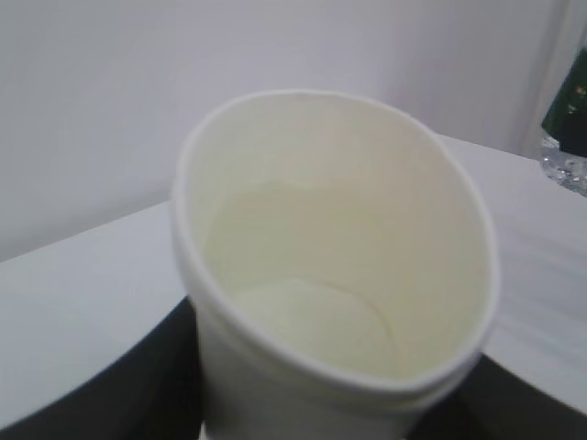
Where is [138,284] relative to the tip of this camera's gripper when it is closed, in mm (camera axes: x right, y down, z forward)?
(-102, 19, 170)

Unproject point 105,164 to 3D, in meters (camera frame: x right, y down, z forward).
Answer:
(-0.147, -0.032, 0.355)

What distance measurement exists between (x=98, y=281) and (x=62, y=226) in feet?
0.284

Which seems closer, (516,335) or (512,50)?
(516,335)

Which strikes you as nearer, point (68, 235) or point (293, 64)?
point (68, 235)

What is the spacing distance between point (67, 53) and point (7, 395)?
0.672 feet

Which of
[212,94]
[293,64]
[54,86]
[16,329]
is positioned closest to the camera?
[16,329]

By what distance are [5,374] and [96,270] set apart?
0.086 meters

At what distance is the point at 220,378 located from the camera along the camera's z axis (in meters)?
0.076

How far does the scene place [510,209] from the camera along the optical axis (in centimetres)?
43.4

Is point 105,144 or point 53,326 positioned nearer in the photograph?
point 53,326

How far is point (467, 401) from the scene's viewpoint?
2.76 inches

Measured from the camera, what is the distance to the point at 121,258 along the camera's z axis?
12.32 inches

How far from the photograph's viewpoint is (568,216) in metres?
0.431

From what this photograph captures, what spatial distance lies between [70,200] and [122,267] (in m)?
0.082

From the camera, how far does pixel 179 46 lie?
355mm

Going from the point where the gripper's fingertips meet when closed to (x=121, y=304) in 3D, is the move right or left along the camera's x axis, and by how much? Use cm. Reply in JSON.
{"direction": "left", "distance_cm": 10.6}

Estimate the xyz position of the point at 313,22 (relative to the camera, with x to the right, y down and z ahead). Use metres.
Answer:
(0.020, -0.188, 0.465)

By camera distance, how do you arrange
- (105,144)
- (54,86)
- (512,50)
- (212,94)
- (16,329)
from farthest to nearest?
1. (512,50)
2. (212,94)
3. (105,144)
4. (54,86)
5. (16,329)

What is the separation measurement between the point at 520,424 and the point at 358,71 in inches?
21.45

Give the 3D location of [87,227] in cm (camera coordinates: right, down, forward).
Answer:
(-16.6, 1.8, 36.6)

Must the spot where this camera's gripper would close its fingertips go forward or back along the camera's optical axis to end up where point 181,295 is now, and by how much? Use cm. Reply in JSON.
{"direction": "forward", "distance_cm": 16.5}

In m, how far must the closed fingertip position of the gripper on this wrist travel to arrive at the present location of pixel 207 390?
0.029

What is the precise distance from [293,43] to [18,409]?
37.7cm

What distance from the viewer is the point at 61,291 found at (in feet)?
0.917

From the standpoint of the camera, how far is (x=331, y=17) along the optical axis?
0.486m

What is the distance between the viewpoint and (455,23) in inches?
25.58
